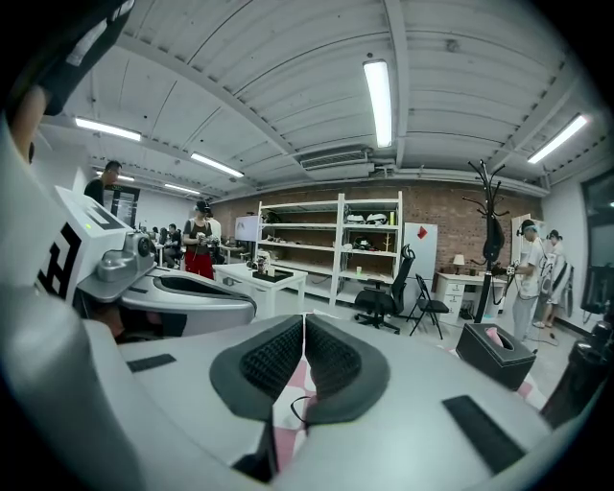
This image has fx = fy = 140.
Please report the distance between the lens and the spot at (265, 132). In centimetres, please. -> 191 centimeters
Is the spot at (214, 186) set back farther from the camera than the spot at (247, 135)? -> Yes
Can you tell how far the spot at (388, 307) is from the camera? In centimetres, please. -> 148 centimeters
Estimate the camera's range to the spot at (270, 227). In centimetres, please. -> 390 centimeters
